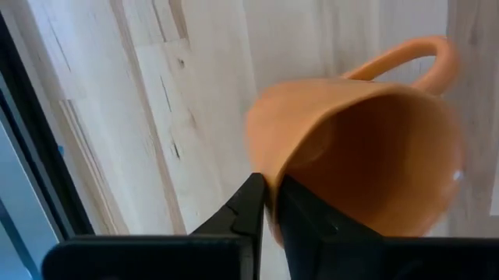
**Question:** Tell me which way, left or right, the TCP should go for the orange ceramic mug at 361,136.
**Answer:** Easy: right.

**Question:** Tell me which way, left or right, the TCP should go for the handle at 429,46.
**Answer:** Easy: right.

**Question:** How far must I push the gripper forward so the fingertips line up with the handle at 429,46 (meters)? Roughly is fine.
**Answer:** Roughly 0.06 m ahead of the tips.

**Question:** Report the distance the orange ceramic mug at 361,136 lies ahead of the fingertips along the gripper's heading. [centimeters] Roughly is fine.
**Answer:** The orange ceramic mug at 361,136: 4 cm.

